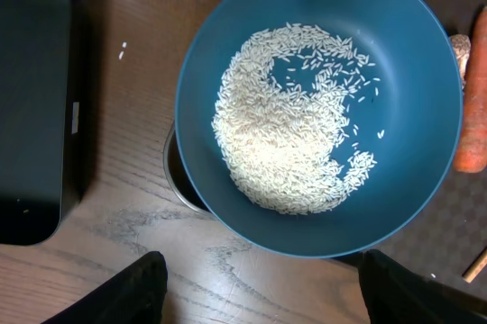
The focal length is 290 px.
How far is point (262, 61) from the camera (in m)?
0.23
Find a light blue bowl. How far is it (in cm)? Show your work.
Pixel: (394, 30)
Opposite edges: (176, 128), (459, 128)
Size in pixels = 459 - 176 = 283 px
Real size ≈ 19.8 cm
Distance from the camera = focal length × real size / size in pixels = 290 × 19.8 / 283 = 20.3 cm
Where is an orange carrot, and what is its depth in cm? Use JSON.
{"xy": [473, 152], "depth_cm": 24.5}
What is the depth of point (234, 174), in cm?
23.8
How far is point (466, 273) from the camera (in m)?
0.29
